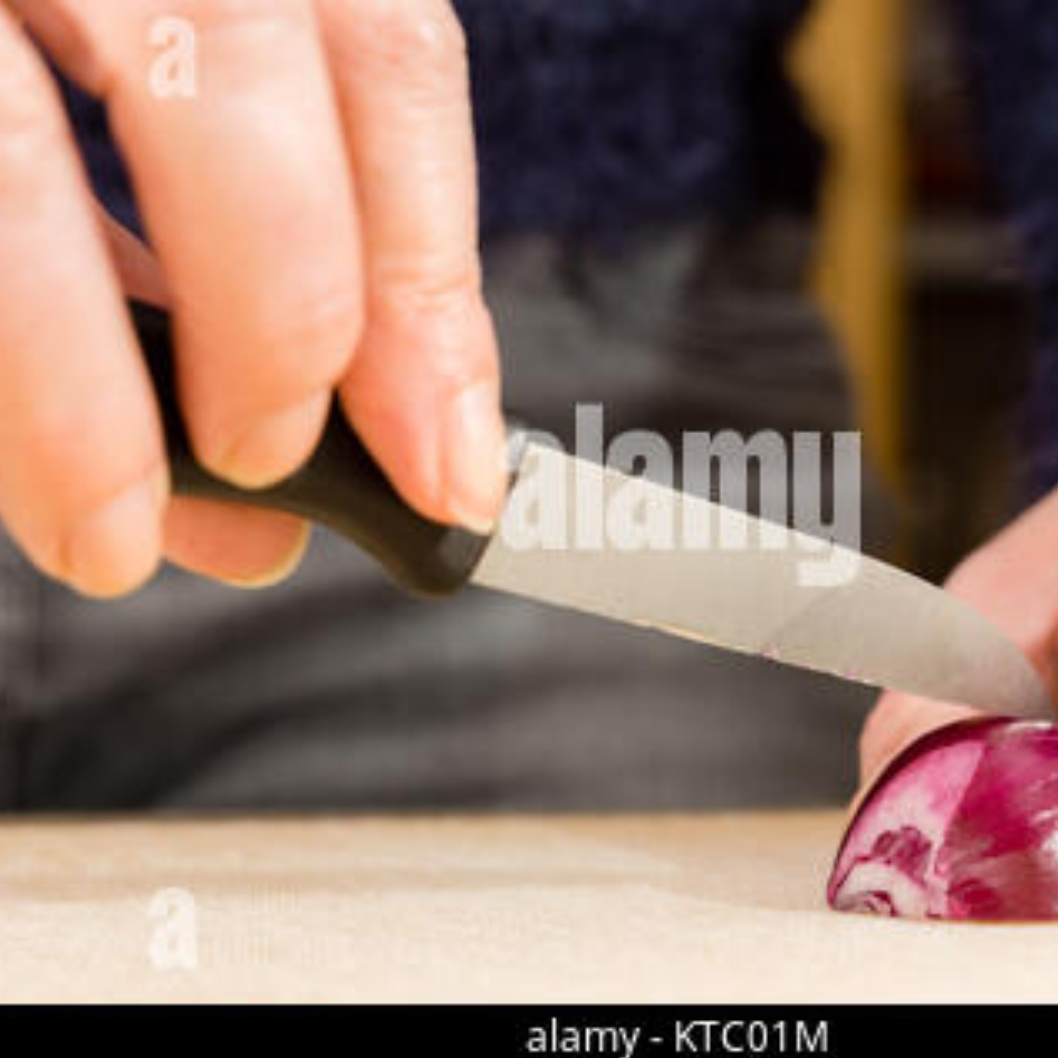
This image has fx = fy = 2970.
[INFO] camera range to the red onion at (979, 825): 0.406m
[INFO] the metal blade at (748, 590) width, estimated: 0.018m
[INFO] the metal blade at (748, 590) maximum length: 0.080m
